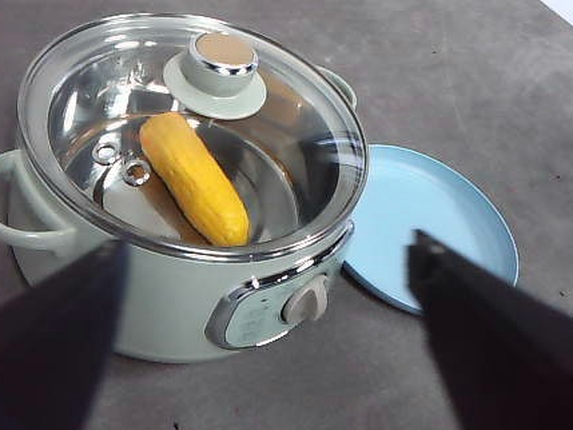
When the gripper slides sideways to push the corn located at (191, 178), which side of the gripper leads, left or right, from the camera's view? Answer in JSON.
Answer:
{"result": "left"}
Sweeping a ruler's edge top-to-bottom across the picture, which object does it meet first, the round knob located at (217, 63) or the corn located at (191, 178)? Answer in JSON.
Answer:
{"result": "the round knob"}
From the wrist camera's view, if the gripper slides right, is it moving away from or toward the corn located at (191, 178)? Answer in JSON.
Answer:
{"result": "away from"}
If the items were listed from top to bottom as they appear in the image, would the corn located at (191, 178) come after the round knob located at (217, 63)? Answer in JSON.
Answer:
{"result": "yes"}
